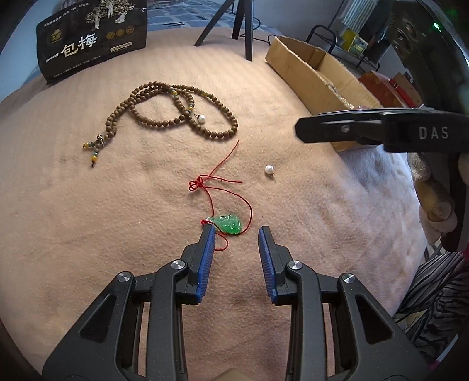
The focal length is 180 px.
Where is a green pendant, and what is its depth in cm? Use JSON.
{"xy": [228, 224], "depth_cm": 14.7}
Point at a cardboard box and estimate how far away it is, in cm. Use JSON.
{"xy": [323, 83], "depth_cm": 20.0}
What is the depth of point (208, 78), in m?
0.24
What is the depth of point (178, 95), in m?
0.20
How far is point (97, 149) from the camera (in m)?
0.14
